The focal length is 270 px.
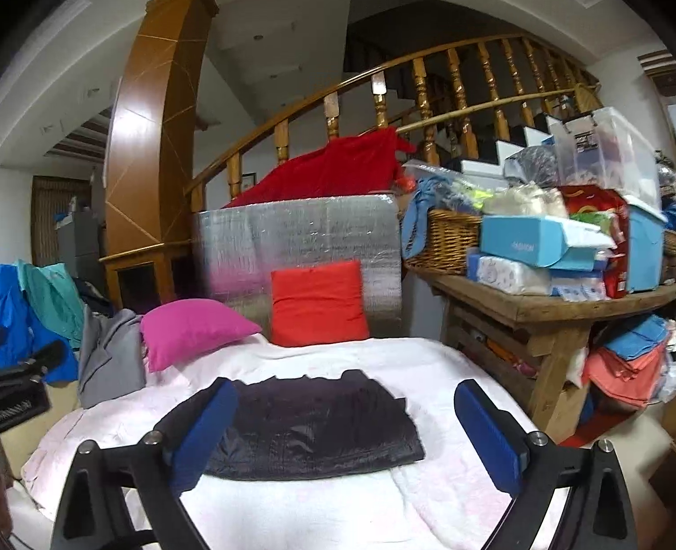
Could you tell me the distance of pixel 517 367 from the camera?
2.588 ft

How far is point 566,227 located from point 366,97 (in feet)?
12.228

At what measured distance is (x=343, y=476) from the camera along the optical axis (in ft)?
1.179

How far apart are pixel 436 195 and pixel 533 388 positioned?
67.1 cm

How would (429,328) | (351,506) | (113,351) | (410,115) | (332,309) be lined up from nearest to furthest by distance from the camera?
(351,506) → (113,351) → (332,309) → (429,328) → (410,115)

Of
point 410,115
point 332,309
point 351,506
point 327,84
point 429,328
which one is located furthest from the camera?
point 327,84

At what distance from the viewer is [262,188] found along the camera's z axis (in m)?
1.164

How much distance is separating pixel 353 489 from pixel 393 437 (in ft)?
0.367

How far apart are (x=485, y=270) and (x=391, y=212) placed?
58.2cm

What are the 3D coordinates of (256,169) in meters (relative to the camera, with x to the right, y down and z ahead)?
(-1.301, -1.713, 4.033)

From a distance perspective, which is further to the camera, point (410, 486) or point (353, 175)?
point (353, 175)

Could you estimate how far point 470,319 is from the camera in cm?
106.9

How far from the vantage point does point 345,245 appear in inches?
47.57

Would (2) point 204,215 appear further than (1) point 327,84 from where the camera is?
No

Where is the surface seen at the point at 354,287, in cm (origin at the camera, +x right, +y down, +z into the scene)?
(6.9, 5.2, 115.2)

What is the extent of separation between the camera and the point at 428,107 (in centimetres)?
119.5

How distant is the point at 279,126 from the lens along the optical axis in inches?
46.29

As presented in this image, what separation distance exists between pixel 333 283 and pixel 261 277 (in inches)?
13.51

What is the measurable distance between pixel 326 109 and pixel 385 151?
1.230ft

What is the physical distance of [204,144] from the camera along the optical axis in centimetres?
351.1

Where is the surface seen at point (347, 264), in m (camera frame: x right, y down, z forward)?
(0.042, -0.044, 1.198)

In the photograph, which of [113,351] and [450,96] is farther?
[450,96]

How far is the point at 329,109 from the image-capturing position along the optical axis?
117.3 centimetres
